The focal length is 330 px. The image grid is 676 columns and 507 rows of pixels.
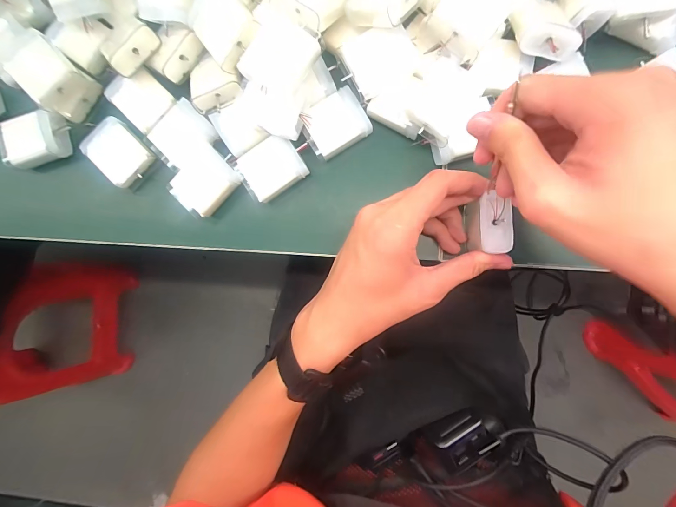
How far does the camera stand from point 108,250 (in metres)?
0.86

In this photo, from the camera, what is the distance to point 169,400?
133.9cm

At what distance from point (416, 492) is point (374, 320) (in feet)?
0.76

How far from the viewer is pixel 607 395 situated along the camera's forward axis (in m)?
0.89

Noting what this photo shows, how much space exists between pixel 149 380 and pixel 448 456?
1.26 m

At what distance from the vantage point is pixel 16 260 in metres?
0.61

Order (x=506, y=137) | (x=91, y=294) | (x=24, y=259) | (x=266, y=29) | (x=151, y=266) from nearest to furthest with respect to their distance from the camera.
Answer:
(x=506, y=137), (x=266, y=29), (x=24, y=259), (x=91, y=294), (x=151, y=266)

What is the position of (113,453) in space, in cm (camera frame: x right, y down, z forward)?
(-96.1, 85.6, 139.4)

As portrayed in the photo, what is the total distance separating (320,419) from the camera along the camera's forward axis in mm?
400

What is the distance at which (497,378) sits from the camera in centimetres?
41.1

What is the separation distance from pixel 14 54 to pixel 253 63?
22.2 cm

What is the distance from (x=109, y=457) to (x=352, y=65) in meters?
1.82

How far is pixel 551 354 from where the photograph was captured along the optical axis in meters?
0.96

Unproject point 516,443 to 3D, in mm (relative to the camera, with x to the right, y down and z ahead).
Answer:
(183, 194, 335)

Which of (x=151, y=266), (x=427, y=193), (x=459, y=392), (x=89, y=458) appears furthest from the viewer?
(x=89, y=458)

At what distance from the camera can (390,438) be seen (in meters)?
0.35

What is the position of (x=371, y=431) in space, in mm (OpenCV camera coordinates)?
(37, 195, 359)

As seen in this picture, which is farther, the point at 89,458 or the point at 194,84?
the point at 89,458

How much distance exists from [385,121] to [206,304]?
1243 millimetres

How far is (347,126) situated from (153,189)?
18.2 cm

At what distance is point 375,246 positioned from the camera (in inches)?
8.02

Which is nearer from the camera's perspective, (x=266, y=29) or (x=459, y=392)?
(x=266, y=29)

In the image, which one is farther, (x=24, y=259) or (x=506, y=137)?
(x=24, y=259)
